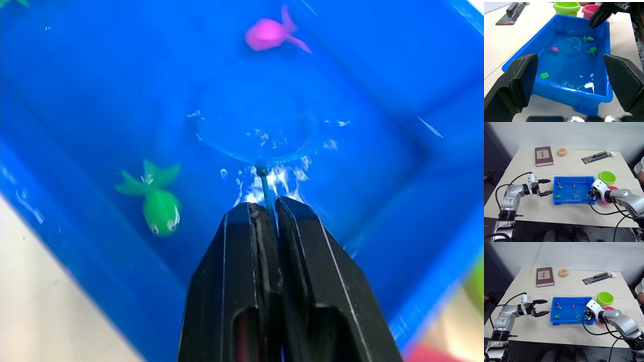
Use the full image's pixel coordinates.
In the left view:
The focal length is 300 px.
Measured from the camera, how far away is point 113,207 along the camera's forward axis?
0.152 m

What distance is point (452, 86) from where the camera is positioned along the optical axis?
162 mm

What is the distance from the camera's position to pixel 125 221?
0.152 m

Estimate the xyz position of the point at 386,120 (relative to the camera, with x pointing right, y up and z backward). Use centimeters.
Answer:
(9.6, 4.0, -19.4)

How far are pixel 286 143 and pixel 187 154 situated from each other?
0.058 metres

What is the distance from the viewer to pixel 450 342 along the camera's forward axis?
18.1 centimetres

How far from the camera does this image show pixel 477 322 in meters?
0.183

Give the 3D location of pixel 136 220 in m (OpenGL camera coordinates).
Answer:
(-0.054, -0.021, -0.153)

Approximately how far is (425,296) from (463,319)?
0.119 m

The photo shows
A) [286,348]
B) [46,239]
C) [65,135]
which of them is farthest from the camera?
[65,135]

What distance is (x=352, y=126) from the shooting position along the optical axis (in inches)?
7.41

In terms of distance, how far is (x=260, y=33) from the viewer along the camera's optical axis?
0.590 ft

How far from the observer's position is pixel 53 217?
96 mm

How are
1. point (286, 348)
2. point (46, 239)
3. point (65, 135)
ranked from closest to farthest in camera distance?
point (286, 348) < point (46, 239) < point (65, 135)

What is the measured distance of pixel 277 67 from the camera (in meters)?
0.188

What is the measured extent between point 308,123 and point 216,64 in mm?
68

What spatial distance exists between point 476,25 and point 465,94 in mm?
35

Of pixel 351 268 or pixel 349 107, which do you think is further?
pixel 349 107

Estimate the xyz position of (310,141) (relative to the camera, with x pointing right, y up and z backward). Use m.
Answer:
(0.042, 0.023, -0.180)

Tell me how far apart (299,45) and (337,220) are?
11.6cm

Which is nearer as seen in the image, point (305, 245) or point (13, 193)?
point (305, 245)

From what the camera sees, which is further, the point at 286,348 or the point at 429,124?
the point at 429,124
